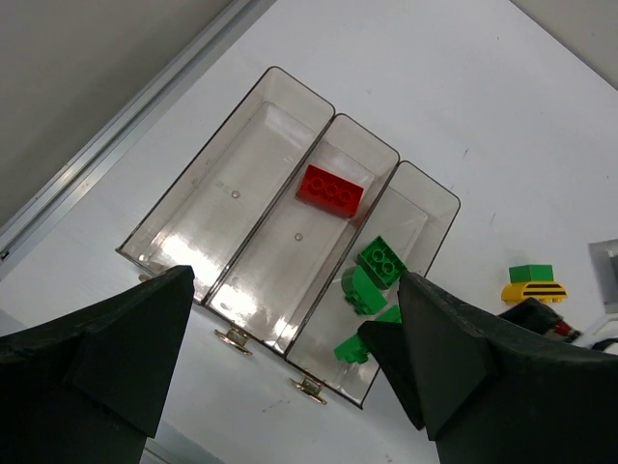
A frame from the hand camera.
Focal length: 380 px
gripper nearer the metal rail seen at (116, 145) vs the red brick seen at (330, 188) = red brick
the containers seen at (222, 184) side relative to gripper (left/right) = left
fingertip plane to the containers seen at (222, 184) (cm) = 20.5
